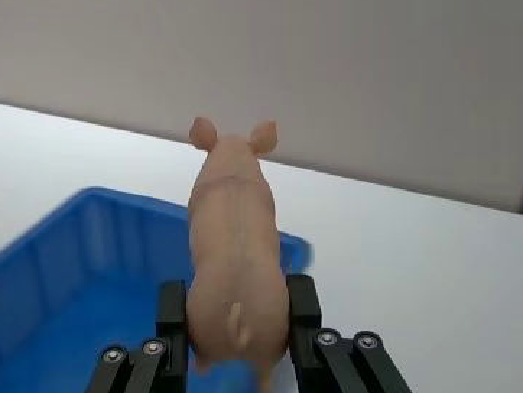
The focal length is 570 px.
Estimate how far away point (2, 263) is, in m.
0.35
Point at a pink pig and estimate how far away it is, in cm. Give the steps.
Position in the image: (237, 296)
Endpoints: (192, 257), (279, 257)
Apparent size = 279 − 192 = 87 px
True size ≈ 2.4 cm
Depth = focal length × true size ÷ apparent size = 570 × 2.4 ÷ 87 = 15.7 cm
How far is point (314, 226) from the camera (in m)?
0.51
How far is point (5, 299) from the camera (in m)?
0.36
